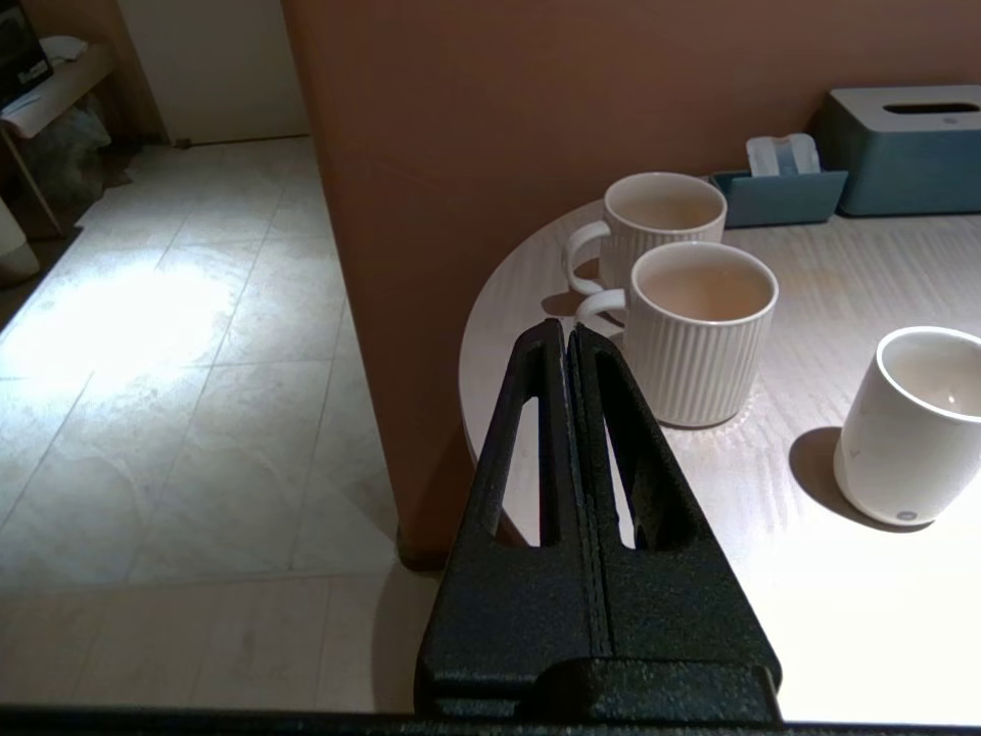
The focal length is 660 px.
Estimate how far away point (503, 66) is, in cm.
64.5
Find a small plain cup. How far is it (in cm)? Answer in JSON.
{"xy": [932, 424], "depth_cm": 33.2}
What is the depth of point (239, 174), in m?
2.232
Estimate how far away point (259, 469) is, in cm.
131.7
